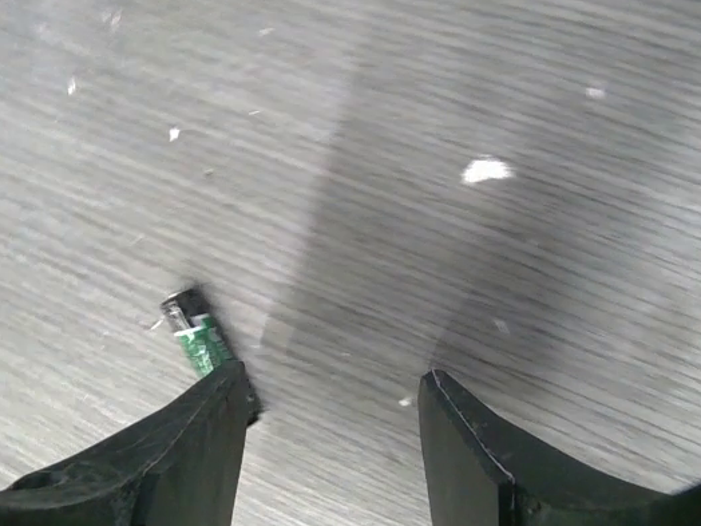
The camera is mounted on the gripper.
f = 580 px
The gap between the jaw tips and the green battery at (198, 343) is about 4.3 centimeters.
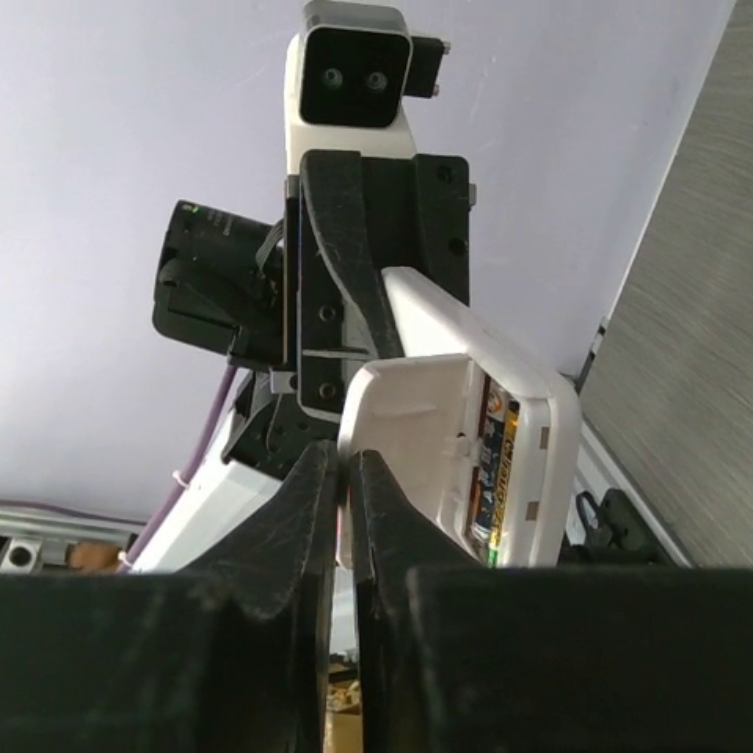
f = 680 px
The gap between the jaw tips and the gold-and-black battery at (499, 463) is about 3.3 centimeters.
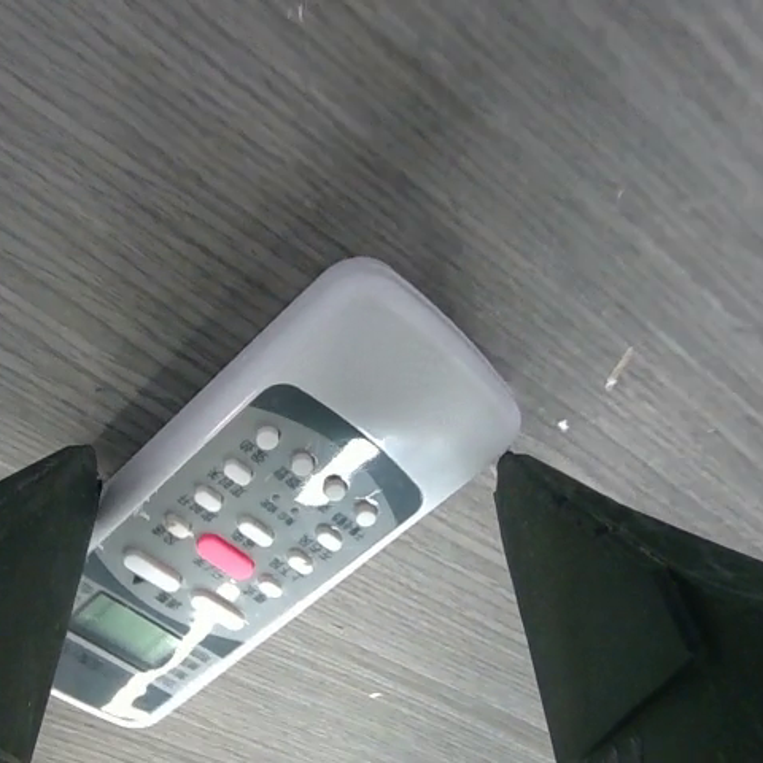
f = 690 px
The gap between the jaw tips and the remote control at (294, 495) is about 0.8 centimeters.
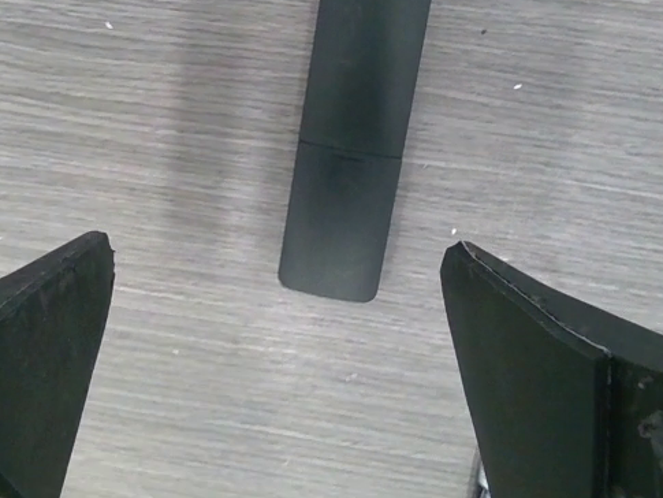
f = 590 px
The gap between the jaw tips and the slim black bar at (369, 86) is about 8.8 centimeters.
